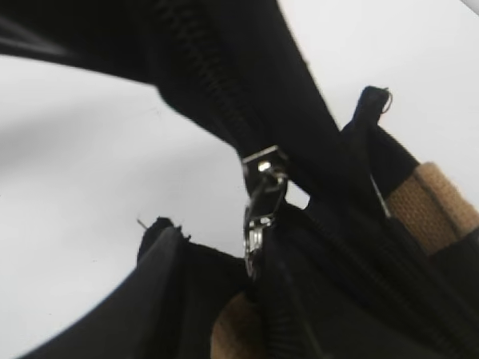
Lining the jaws up with the black bag at 404,323 requires a translation of 5 centimetres right and 1 centimetre down.
